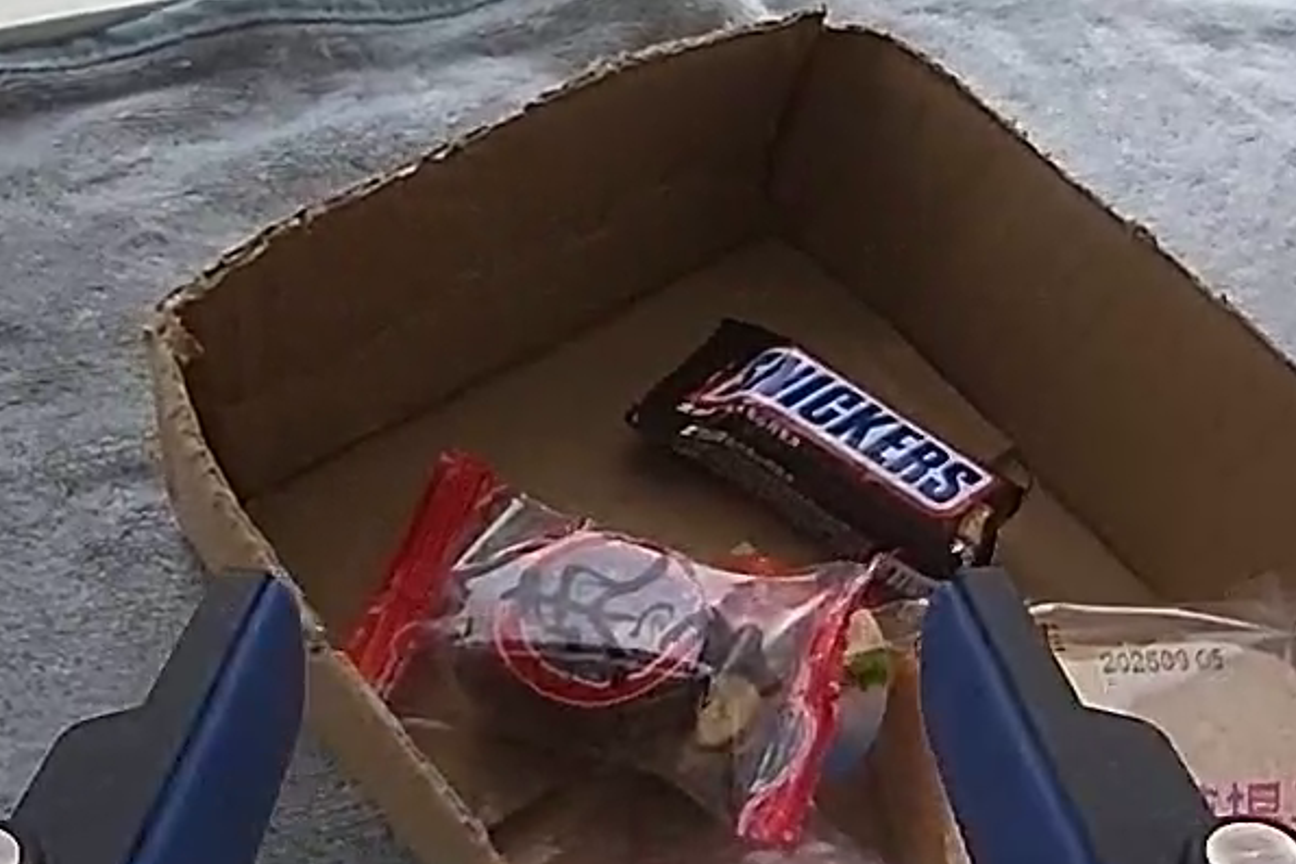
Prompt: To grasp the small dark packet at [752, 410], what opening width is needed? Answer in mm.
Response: Looks like 29 mm.

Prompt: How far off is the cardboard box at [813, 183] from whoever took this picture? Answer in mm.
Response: Close to 305 mm.

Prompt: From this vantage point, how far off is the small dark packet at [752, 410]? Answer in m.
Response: It's 0.25 m away.

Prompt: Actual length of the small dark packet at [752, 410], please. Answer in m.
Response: 0.07 m.

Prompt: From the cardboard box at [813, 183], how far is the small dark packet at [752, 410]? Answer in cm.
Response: About 7 cm, straight-line.

